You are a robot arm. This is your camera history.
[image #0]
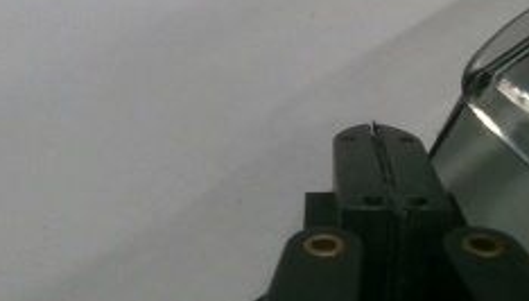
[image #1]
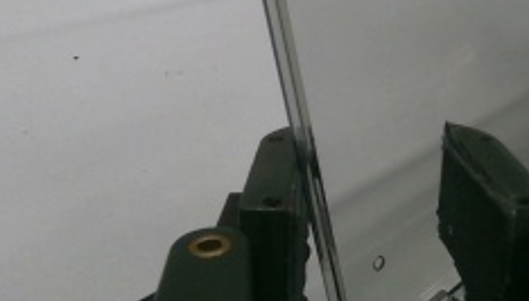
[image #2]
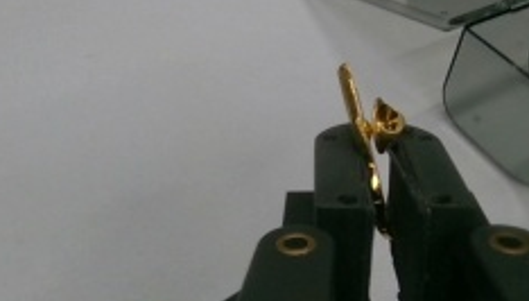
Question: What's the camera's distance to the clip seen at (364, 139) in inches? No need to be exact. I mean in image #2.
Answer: 4 in or so.

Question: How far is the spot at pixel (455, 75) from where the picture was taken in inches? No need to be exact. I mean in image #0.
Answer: The spot at pixel (455, 75) sits about 5 in away.

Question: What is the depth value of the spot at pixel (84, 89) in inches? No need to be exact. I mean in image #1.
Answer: About 8 in.

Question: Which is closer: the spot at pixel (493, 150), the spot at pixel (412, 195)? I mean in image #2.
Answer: The spot at pixel (412, 195) is the nearer one.

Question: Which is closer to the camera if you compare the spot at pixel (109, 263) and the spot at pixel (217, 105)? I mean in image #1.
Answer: The spot at pixel (109, 263), it seems.

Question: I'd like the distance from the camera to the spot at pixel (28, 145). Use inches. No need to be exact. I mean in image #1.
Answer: Close to 7 in.

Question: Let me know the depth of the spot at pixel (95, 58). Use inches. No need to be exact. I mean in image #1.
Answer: It's about 8 in away.

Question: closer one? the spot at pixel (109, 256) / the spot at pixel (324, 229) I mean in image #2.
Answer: Closer: the spot at pixel (324, 229)

